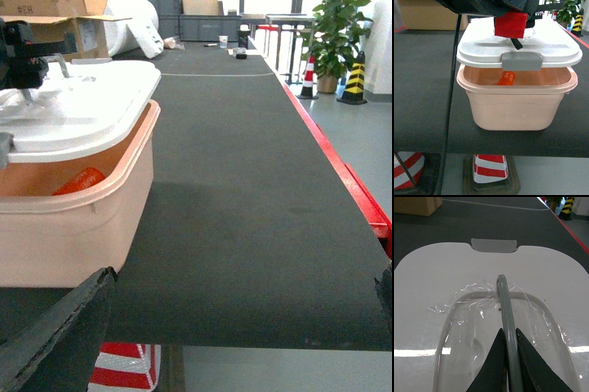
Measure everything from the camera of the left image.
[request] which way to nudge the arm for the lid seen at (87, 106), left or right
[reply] With the gripper as reference, the lid seen at (87, 106) sits to the left.
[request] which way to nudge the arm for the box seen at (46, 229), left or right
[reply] With the gripper as reference, the box seen at (46, 229) sits to the left.
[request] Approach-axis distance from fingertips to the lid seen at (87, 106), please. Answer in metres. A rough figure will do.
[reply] The remaining forward travel before the fingers are even with the lid seen at (87, 106) is 0.27 metres.
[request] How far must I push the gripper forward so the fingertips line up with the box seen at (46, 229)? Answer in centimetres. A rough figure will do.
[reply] Looking down the gripper's axis, the fingertips are behind the box seen at (46, 229) by 18 centimetres.
